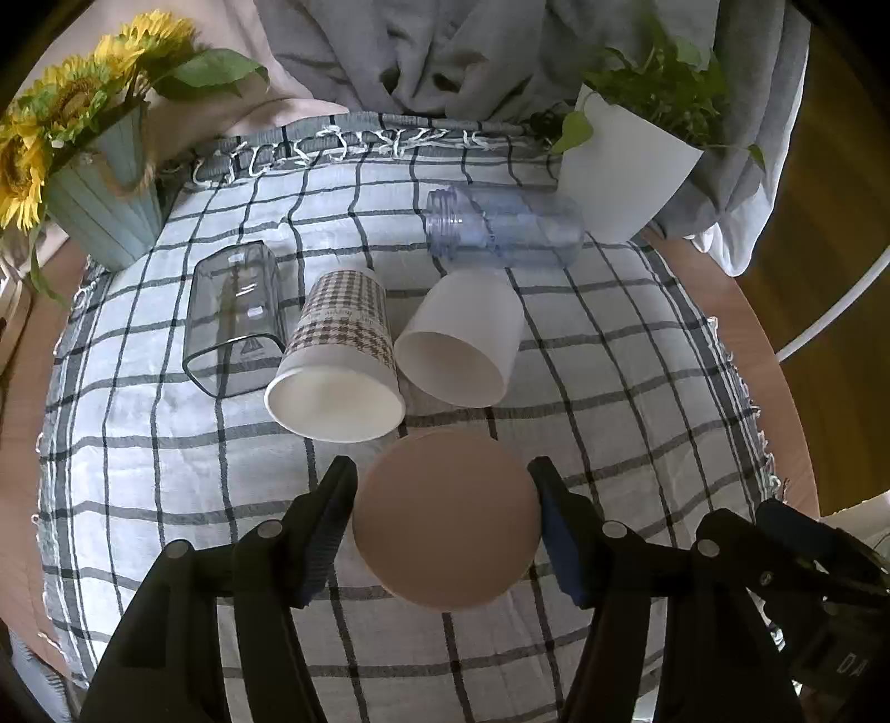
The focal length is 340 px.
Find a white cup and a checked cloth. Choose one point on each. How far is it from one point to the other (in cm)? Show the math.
White cup: at (459, 347), depth ≈ 17.0 cm
Checked cloth: at (626, 387), depth ≈ 24.1 cm
Offset in the image plane ≈ 13.8 cm
Depth offset = 24.1 - 17.0 = 7.1 cm
Straight-line distance = sqrt(offset in the image plane^2 + depth offset^2) = sqrt(13.8^2 + 7.1^2) = 15.5 cm
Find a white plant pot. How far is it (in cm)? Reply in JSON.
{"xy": [622, 174], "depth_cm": 24.7}
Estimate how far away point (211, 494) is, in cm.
16.9
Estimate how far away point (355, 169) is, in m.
0.32
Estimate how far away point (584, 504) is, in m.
0.08
